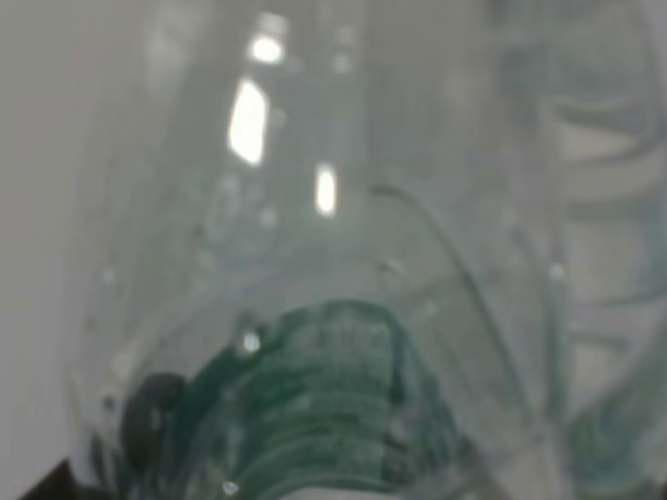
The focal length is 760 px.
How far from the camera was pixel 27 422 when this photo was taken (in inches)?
11.49

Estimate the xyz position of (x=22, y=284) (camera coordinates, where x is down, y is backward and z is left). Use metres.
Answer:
(0.013, -0.290, 0.118)

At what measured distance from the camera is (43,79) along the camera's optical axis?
0.947 ft

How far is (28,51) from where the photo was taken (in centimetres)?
28.7

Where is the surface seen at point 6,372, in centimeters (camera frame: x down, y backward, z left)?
(4.6, -28.9, 12.3)

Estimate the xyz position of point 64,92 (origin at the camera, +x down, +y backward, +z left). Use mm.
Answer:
(-60, -291, 103)

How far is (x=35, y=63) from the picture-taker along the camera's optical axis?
28.7 cm

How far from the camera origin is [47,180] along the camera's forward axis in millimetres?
290

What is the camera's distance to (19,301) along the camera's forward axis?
290 millimetres

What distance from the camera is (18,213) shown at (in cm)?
28.9

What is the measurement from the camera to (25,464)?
29.2 cm

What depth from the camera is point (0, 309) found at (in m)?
0.289
